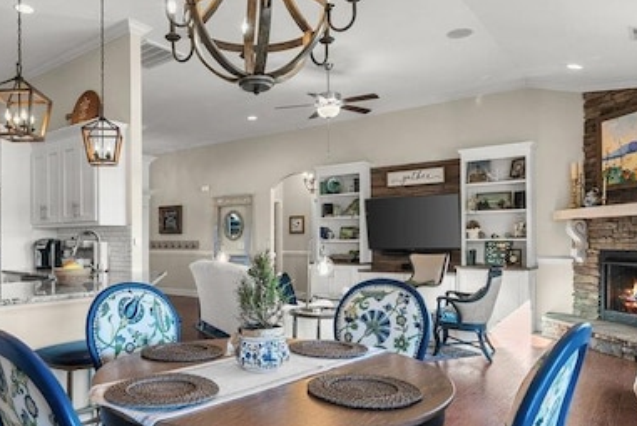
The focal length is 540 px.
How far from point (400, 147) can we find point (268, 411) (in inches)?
275

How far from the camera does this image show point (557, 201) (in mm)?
6993

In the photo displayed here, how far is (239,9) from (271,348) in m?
3.31

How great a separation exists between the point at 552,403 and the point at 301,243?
29.4 feet

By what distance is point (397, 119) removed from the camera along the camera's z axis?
818 centimetres

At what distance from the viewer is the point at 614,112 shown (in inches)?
257

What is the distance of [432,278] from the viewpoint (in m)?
7.11

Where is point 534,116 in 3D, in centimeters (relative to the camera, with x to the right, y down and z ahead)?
(256, -116, 706)

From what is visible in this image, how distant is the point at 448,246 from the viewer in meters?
7.55

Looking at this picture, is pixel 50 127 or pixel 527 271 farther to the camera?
pixel 527 271

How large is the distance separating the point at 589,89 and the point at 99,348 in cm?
632

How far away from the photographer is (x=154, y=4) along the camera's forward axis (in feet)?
13.5

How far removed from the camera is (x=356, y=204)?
854cm

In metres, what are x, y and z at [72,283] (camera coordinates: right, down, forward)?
(-1.66, 0.47, 3.45)

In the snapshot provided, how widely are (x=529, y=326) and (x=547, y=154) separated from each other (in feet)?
6.85

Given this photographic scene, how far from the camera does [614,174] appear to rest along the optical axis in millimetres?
6463

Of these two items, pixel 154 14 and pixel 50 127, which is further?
pixel 50 127

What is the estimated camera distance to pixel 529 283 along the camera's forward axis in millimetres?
6886

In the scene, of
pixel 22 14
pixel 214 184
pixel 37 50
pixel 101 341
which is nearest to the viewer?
pixel 101 341

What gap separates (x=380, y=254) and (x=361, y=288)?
215 inches

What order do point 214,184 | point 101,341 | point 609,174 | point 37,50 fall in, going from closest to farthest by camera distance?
point 101,341 < point 37,50 < point 609,174 < point 214,184

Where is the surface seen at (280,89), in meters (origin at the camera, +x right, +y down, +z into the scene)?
(-0.52, -1.57, 6.95)
